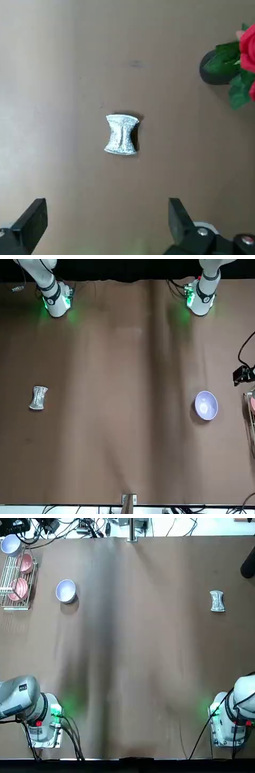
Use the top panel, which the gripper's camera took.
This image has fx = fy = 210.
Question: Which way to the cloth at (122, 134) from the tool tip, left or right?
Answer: right

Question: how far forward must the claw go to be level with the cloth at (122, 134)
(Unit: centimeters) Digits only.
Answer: 43.2

